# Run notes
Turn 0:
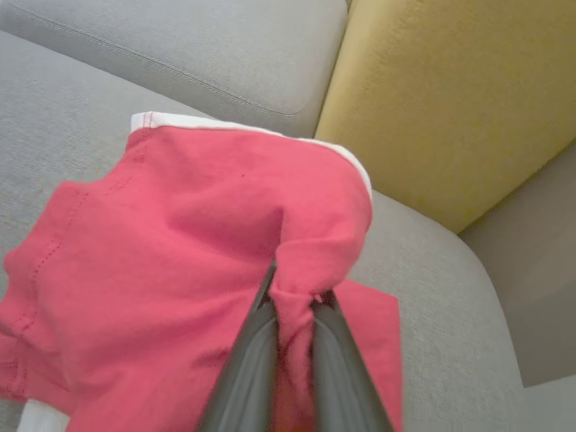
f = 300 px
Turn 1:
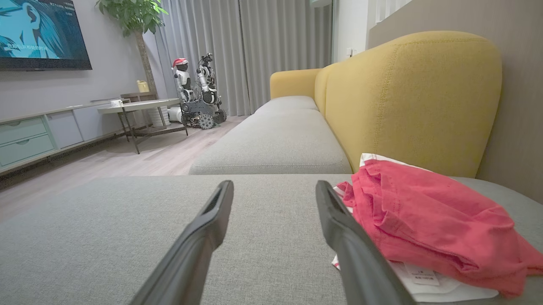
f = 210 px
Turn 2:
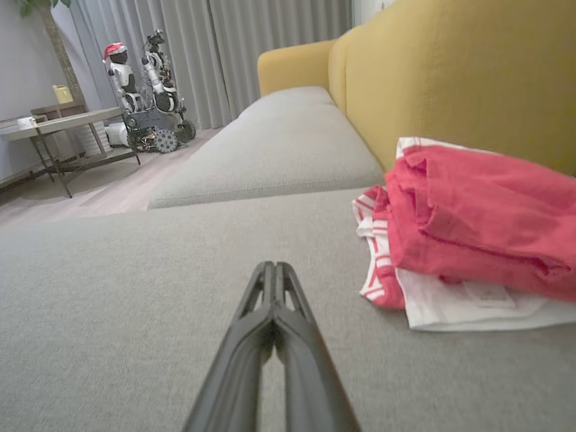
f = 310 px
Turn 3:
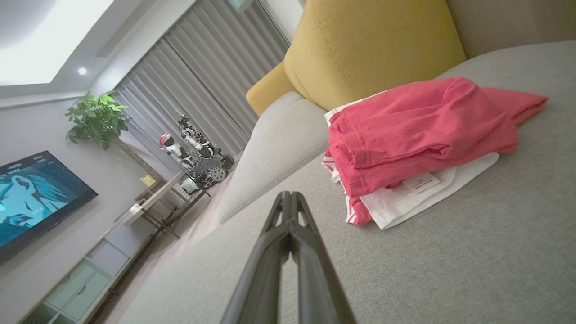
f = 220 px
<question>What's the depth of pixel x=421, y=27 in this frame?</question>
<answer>495 mm.</answer>
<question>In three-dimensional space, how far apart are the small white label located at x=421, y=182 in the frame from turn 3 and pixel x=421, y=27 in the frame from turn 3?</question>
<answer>474 mm.</answer>
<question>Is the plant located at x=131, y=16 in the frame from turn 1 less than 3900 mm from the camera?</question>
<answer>Yes.</answer>
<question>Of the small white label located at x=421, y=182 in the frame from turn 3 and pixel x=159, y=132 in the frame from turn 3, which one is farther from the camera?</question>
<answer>Pixel x=159, y=132 in the frame from turn 3.</answer>
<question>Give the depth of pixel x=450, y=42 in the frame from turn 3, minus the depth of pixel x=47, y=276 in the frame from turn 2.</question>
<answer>172 mm.</answer>
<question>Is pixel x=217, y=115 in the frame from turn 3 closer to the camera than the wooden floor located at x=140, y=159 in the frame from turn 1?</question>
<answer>No.</answer>
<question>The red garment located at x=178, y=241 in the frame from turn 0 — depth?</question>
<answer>119 mm.</answer>
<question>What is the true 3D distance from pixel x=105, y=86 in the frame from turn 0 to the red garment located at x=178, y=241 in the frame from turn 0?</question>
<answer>248 mm.</answer>
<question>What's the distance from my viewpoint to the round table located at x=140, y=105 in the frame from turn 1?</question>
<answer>1946 mm.</answer>
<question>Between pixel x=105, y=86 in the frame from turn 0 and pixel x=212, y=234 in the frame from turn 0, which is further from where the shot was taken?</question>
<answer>Pixel x=105, y=86 in the frame from turn 0.</answer>
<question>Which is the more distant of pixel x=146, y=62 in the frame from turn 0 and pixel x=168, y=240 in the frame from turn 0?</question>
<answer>Pixel x=146, y=62 in the frame from turn 0.</answer>
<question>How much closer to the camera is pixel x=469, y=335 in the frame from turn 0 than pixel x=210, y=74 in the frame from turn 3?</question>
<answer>3137 mm.</answer>
